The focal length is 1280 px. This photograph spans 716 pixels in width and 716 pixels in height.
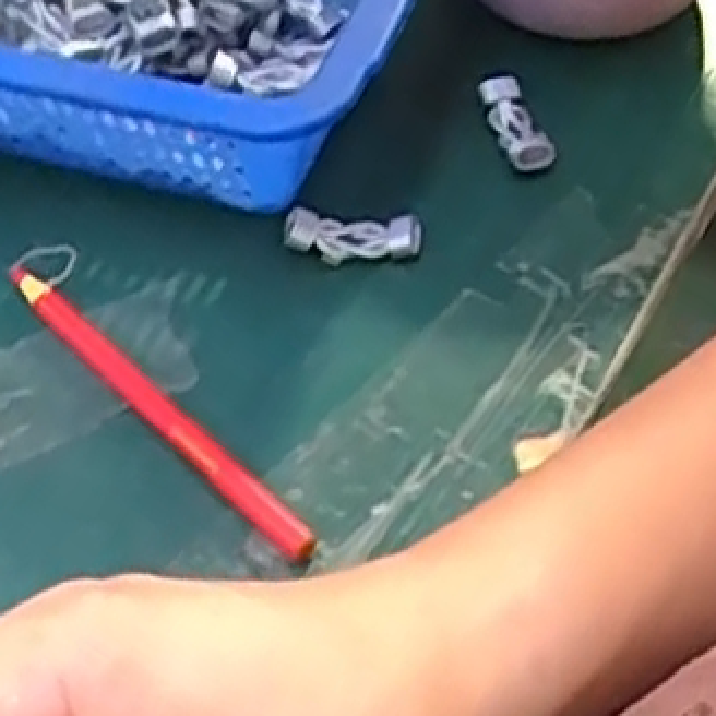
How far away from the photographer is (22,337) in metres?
0.413

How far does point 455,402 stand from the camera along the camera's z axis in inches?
15.42

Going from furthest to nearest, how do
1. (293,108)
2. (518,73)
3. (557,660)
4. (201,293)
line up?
(518,73) > (201,293) > (293,108) > (557,660)

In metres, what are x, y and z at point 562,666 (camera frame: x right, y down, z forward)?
(0.040, 0.060, 0.251)

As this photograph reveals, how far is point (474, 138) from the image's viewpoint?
456mm

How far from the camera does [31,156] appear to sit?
443mm

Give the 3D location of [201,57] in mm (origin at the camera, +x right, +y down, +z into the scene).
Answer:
(-55, -107, 452)

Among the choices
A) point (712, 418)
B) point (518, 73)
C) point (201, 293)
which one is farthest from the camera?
point (518, 73)

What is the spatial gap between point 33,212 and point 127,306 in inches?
2.17

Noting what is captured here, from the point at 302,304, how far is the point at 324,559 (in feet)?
0.297

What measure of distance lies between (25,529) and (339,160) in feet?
0.520

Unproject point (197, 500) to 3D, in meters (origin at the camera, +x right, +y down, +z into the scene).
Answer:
(-0.046, 0.041, 0.375)

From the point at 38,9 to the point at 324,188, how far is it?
0.389 ft

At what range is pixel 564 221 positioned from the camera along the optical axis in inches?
17.03

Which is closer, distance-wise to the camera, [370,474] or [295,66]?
[370,474]

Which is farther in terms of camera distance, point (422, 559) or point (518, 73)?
point (518, 73)

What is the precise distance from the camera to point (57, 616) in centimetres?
21.9

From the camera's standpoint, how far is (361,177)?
0.437 m

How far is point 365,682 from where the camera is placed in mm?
224

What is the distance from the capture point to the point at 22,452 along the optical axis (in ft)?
1.268

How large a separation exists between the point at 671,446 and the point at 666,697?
6.4 centimetres

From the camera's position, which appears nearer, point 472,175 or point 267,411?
point 267,411
